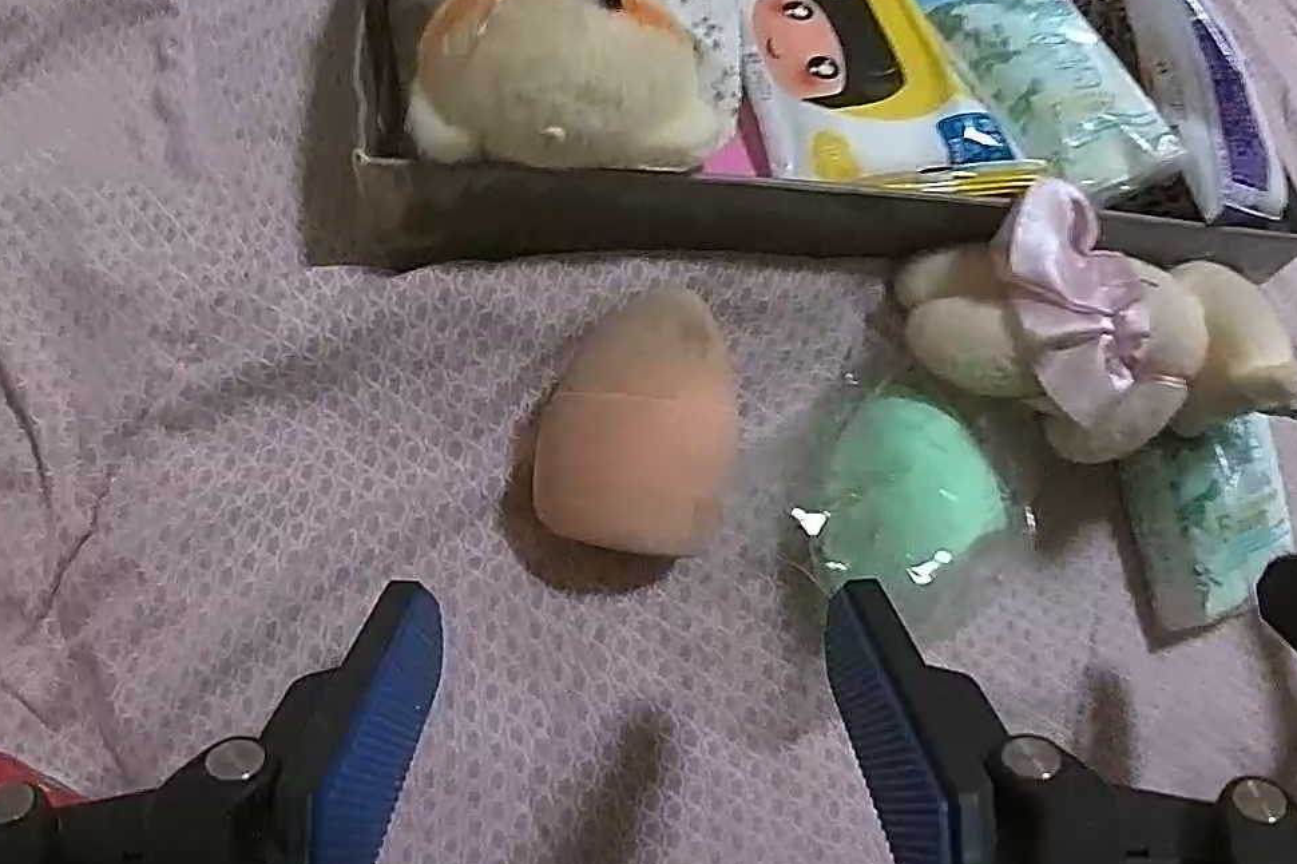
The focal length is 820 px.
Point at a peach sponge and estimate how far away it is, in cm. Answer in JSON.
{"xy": [635, 436], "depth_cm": 14.7}
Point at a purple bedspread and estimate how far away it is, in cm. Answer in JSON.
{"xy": [44, 253], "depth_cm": 14.6}
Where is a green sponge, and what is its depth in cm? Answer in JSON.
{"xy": [909, 495], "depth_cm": 15.4}
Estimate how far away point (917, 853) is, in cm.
7.2
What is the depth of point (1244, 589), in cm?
17.5
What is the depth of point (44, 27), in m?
0.177
